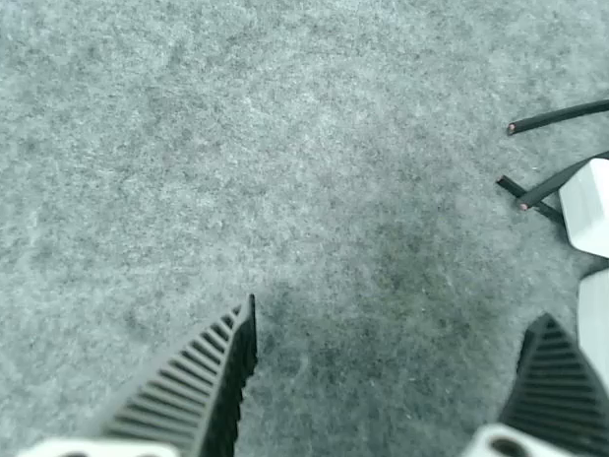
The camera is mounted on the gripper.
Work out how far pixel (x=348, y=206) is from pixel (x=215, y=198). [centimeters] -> 4.9
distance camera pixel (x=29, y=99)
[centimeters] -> 15.7
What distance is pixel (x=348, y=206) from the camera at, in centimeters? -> 16.6
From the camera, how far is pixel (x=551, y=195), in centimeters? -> 17.9
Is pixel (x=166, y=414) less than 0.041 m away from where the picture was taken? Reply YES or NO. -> NO
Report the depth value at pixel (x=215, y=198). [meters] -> 0.159
